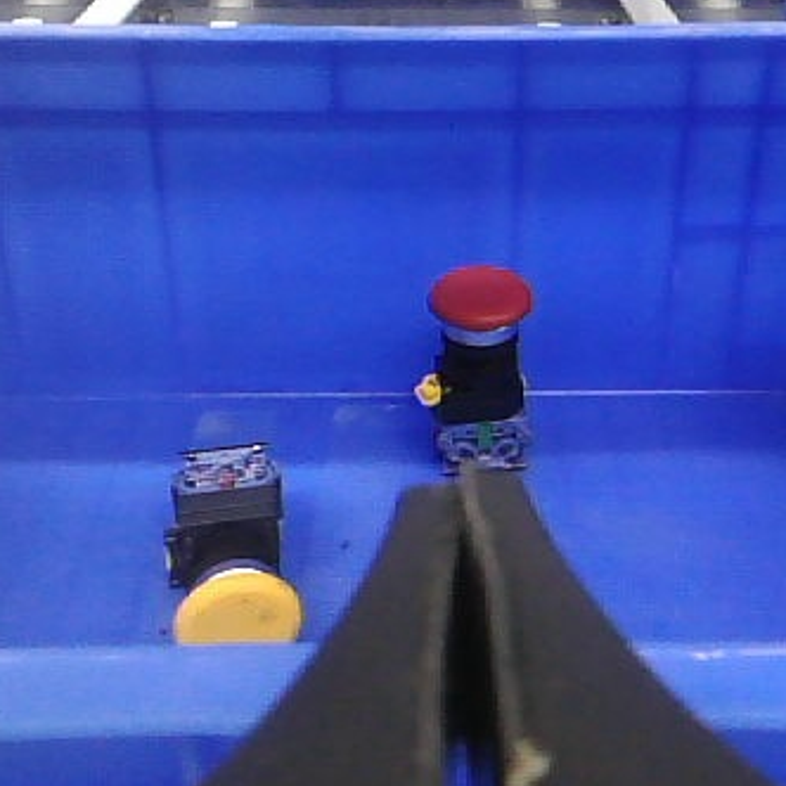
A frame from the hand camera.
For my lab report, what is the width of the red-capped button at (481, 299) (inches)?
1.4 inches

Given the yellow button at (245, 604) and the red-capped button at (481, 299), return the one closer to the camera.
the yellow button

